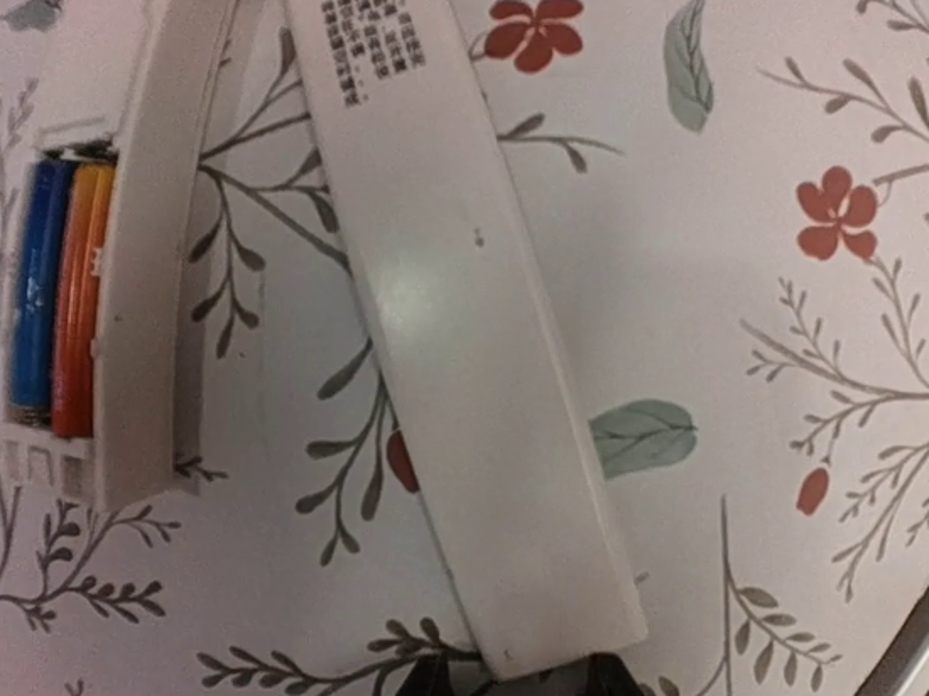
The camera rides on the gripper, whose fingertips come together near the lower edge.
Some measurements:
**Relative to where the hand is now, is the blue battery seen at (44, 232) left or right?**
Left.

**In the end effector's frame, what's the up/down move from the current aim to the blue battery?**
Up by 8.0 cm.

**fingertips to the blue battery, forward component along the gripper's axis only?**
1.2 cm.

